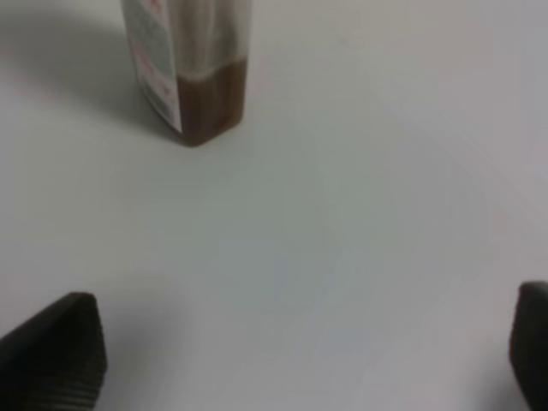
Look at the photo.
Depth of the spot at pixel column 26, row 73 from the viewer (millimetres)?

254 millimetres

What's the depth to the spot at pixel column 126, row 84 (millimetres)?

257 millimetres

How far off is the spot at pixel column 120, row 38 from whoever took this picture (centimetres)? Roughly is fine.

27 centimetres

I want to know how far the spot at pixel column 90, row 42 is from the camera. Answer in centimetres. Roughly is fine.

27 centimetres

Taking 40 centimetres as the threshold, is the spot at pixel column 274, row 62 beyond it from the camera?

no

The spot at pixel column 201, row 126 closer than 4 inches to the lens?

no

